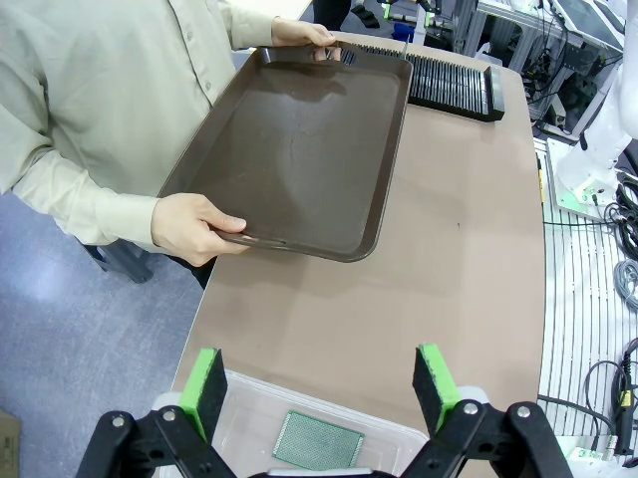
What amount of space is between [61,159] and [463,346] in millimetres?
662

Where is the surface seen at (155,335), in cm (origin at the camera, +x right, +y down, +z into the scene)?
(-71.8, 39.8, 142.4)

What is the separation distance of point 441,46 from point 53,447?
3.410 metres

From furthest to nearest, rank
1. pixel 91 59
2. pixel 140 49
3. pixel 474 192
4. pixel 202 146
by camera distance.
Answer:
pixel 474 192, pixel 202 146, pixel 140 49, pixel 91 59

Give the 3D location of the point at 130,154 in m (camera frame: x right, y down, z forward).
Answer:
(-0.275, -0.129, 0.461)

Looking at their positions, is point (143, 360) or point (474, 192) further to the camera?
point (143, 360)

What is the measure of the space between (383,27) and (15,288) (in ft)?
10.015

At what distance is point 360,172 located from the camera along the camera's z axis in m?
0.476

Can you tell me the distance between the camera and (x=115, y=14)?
0.333 metres

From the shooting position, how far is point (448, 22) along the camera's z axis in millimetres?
2408

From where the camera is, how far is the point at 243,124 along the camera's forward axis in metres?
0.542

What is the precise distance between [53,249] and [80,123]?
5.547 feet

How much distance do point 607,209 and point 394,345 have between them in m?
0.769

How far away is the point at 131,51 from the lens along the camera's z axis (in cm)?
37.6

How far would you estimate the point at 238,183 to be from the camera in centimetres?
48.7

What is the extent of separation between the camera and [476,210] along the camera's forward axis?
64.8 cm

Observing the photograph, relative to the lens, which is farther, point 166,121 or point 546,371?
point 546,371

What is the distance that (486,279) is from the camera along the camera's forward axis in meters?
0.588

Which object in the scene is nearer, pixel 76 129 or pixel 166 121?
pixel 76 129

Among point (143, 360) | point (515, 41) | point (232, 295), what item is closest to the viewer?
point (232, 295)

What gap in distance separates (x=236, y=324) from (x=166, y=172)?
26.8 centimetres

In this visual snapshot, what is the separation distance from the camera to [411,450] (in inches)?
18.31

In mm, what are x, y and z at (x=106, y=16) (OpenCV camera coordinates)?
(-265, -282, 325)
